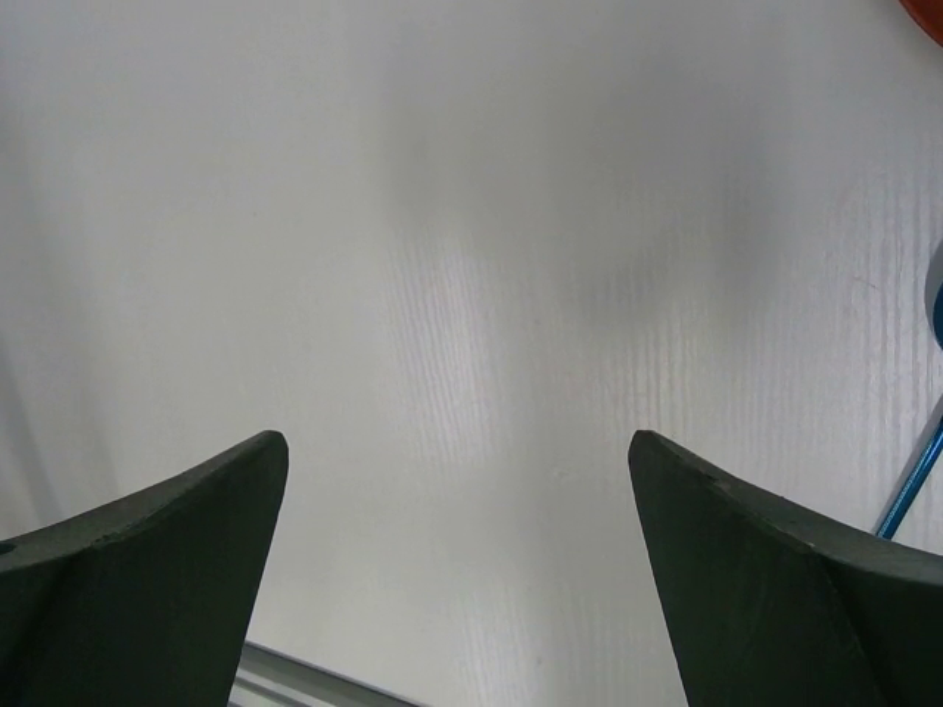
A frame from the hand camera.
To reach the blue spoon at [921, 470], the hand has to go right.
